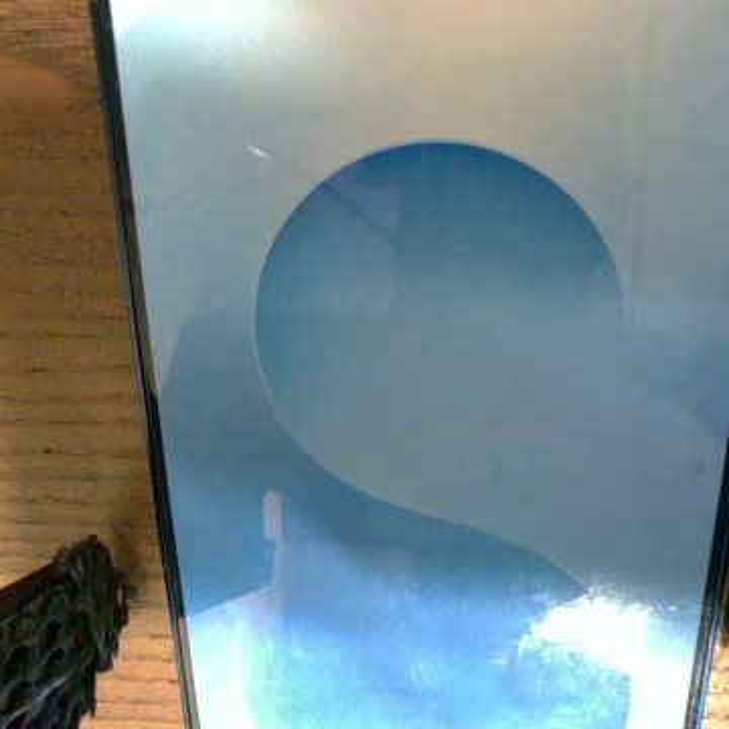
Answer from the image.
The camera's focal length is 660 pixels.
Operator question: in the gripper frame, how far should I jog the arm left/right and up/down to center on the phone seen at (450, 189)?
right by 0.4 centimeters, up by 5.7 centimeters
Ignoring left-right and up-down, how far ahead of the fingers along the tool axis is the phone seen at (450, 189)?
0.5 centimeters
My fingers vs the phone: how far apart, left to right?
right by 0.4 centimeters
